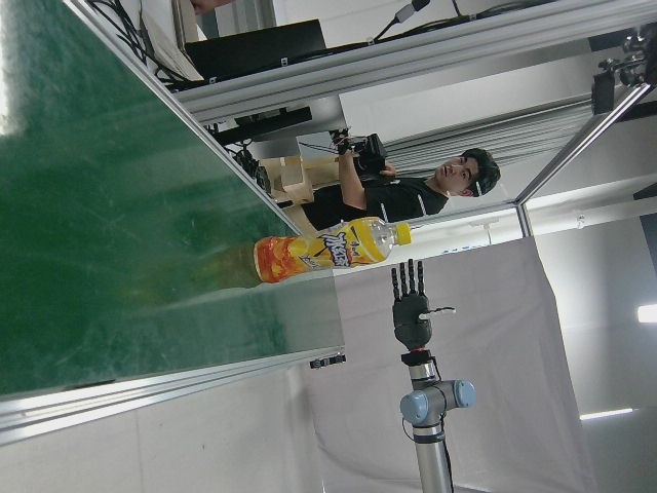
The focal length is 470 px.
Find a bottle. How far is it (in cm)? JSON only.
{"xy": [359, 241], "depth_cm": 66.8}
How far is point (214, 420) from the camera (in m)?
0.913
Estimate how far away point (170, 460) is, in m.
0.734
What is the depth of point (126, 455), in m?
0.625
